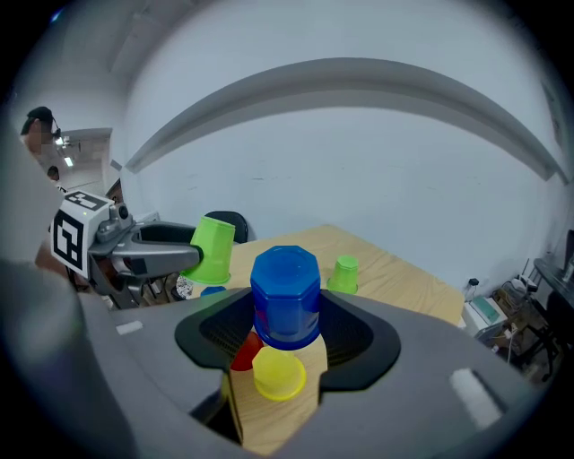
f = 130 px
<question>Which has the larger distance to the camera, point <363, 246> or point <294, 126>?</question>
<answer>Point <294, 126></answer>
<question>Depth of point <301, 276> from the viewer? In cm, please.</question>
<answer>8.3 cm</answer>
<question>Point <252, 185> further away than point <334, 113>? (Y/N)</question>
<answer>Y</answer>
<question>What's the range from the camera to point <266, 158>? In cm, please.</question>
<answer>68.0 cm</answer>
